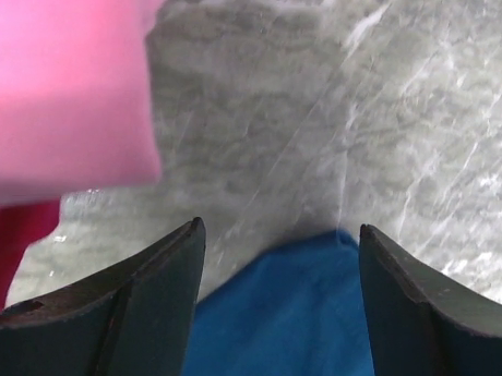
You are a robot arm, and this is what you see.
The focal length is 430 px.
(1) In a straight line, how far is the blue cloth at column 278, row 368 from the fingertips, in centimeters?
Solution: 9.6 cm.
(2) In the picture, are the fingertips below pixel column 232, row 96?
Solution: Yes.
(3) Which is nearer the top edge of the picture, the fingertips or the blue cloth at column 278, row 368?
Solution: The fingertips.
